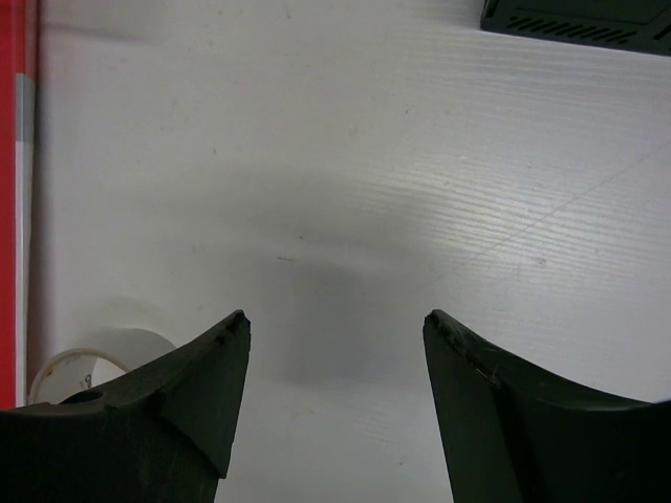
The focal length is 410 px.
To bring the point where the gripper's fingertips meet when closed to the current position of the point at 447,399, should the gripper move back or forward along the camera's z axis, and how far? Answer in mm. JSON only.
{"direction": "back", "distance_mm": 33}

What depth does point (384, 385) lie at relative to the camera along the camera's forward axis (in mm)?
253

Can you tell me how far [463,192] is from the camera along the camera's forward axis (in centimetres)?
23.7

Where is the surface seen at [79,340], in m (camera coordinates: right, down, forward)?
(-0.183, 0.060, 0.285)

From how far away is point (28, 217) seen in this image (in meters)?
0.263

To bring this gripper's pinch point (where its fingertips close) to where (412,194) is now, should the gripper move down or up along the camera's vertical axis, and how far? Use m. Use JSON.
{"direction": "up", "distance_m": 0.058}

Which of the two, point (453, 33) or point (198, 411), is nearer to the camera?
point (198, 411)

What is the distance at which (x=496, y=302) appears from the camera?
0.785 ft

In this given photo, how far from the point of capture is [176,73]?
10.21 inches

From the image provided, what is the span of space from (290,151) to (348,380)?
14.6cm

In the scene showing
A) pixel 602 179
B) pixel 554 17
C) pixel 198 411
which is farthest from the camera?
pixel 602 179

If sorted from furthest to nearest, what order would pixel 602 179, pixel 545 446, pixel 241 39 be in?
pixel 241 39 → pixel 602 179 → pixel 545 446

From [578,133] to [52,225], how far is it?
13.29 inches

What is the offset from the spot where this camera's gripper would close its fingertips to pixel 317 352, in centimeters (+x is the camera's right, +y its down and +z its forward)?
(-1.3, 3.8, 11.0)

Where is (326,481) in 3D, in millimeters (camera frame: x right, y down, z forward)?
(-9, 146, 264)

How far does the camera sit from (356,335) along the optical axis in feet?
0.832

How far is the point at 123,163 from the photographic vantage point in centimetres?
27.0

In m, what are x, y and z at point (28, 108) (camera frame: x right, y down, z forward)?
(-0.198, -0.093, 0.259)

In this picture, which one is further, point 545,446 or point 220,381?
point 220,381

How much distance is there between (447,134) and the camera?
0.776ft

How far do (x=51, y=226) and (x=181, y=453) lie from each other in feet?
0.869

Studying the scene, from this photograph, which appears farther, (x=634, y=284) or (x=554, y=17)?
(x=634, y=284)

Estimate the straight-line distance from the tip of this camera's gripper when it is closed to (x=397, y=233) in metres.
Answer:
0.109

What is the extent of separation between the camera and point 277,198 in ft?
0.837

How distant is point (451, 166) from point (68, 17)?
0.872 feet

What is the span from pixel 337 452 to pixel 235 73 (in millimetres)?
246

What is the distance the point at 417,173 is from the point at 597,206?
0.101 meters
